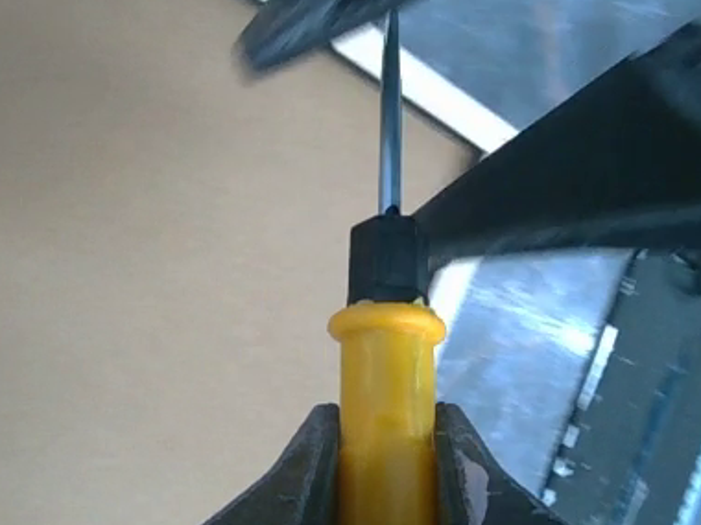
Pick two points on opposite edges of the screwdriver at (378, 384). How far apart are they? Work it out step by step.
Physical span ≈ 1.5 cm
Opposite edges: (342, 384), (434, 384)
Span in pixels = 434 − 342 = 92 px
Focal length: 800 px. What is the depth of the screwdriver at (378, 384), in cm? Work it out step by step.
Distance from the camera = focal length × physical span ÷ span in pixels = 800 × 1.5 ÷ 92 = 13.0 cm
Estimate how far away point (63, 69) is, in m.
0.246
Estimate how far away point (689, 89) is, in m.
0.152
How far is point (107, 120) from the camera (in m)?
0.256
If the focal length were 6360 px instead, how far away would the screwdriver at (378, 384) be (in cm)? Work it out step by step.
Distance from the camera = focal length × physical span ÷ span in pixels = 6360 × 1.5 ÷ 92 = 103.7 cm
